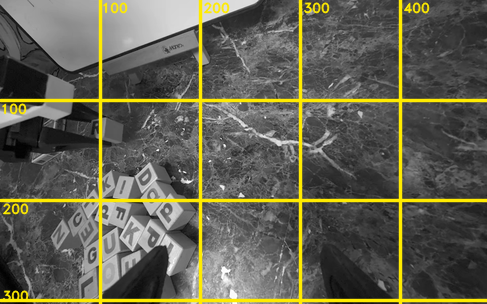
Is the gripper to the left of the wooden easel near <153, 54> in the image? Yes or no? no
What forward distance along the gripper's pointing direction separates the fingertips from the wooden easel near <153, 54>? Still 24.8 cm.
